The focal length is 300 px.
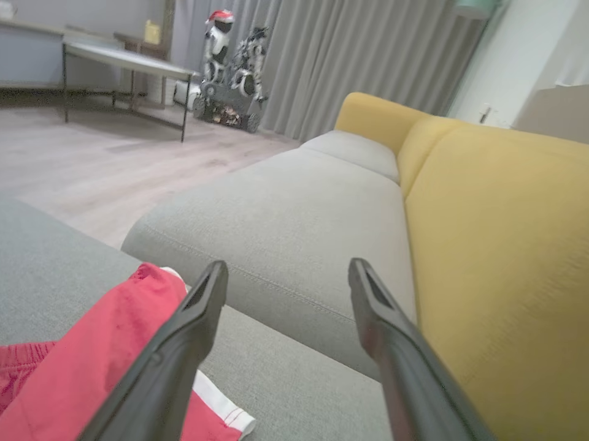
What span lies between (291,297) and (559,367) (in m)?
0.347

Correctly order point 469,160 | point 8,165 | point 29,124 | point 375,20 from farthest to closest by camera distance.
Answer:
point 375,20 → point 29,124 → point 8,165 → point 469,160

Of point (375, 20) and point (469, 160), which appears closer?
point (469, 160)

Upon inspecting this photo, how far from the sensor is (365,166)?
147.8 centimetres

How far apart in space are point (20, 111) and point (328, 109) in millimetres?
2742

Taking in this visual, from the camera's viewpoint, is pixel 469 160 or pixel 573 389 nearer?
pixel 573 389

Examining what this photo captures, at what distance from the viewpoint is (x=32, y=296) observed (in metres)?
0.276

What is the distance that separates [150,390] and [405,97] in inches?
144.33

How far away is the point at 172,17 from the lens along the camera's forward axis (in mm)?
2984

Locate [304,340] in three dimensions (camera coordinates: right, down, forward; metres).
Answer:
(0.016, 0.189, 0.463)

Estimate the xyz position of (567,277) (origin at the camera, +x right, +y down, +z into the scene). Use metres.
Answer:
(0.298, 0.062, 0.327)

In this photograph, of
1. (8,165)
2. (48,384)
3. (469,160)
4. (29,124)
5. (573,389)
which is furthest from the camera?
(29,124)

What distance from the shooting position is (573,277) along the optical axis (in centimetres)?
32.3

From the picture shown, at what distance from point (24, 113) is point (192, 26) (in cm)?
246.6

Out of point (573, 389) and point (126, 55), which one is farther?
point (126, 55)

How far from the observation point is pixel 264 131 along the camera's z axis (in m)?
3.570

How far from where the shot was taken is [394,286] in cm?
56.5

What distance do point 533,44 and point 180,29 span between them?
331.4 cm

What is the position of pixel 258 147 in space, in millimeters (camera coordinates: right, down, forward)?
(-327, -659, 2795)

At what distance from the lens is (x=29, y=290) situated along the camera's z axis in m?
0.280

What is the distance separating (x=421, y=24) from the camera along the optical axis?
10.016 ft

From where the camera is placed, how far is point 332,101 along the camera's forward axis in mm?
3482

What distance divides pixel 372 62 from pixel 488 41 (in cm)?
104.1
